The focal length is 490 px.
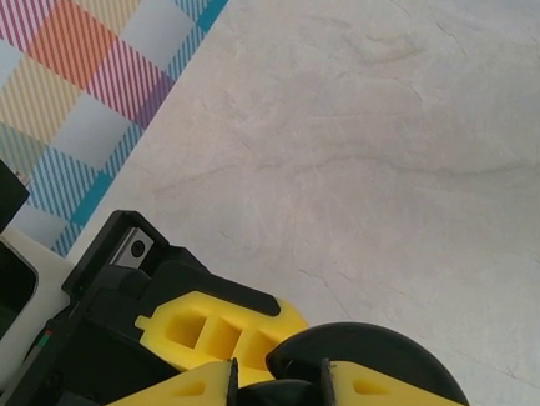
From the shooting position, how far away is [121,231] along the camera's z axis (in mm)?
168

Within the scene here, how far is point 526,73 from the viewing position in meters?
0.40

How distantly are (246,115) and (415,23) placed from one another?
0.680 ft

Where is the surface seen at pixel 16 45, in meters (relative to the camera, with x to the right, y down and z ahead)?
(-0.305, -0.189, 0.587)

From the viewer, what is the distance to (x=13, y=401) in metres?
0.13

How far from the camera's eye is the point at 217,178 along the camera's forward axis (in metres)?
0.56

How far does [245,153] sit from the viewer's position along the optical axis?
547 mm

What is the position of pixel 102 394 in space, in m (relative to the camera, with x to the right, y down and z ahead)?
(-0.049, 0.056, 0.144)

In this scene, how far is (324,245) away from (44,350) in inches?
12.90

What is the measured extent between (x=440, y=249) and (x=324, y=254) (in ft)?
0.34

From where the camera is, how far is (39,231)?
700mm

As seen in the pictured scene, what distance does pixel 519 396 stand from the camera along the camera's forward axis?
1.043 ft

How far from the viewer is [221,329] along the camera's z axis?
0.13 m

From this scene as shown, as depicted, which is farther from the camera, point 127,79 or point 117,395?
point 127,79

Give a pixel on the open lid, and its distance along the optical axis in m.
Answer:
(384, 356), 0.102 m

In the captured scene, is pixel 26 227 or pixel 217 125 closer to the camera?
pixel 217 125

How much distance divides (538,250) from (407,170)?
0.12 m

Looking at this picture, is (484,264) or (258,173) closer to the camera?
(484,264)
